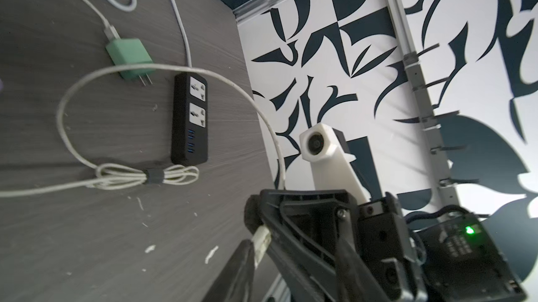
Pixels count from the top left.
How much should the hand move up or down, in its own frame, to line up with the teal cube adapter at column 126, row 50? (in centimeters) up by 5.4 centimeters
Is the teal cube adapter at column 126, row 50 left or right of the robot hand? left
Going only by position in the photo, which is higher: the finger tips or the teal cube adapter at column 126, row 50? the teal cube adapter at column 126, row 50
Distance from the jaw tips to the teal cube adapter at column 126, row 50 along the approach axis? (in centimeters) 24.2 centimeters
